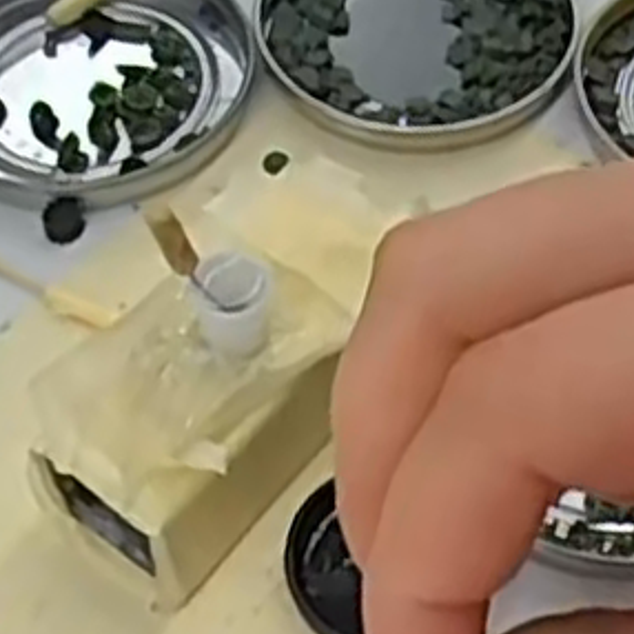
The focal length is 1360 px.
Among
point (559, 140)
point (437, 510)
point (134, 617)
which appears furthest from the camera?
point (559, 140)

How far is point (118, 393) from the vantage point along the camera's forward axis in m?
0.247

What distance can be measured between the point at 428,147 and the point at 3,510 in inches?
4.87

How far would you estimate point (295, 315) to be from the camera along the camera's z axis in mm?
257

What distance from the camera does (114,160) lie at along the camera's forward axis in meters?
0.322

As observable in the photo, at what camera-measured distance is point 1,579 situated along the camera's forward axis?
0.265 meters

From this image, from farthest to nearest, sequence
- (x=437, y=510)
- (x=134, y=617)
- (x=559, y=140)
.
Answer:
(x=559, y=140) → (x=134, y=617) → (x=437, y=510)

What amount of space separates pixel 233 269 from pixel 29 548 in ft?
0.227

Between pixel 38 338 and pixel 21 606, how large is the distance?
0.059 m

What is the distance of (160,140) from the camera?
0.322m

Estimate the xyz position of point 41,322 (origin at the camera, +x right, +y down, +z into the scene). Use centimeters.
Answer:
(-5.8, 0.1, 29.7)

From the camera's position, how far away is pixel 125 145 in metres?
0.323

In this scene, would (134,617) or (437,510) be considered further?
(134,617)

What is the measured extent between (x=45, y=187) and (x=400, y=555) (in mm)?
194

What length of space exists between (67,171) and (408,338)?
0.186 m

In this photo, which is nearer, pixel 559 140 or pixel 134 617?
pixel 134 617

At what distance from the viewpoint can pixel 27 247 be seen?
0.310 m

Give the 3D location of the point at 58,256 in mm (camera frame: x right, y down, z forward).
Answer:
(-57, -14, 307)

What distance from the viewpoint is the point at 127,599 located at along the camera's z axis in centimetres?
26.2

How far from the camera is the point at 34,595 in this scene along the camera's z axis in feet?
0.865

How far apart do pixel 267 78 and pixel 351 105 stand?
2.2 centimetres

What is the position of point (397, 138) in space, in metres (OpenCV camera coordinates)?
(0.019, -0.042, 0.318)
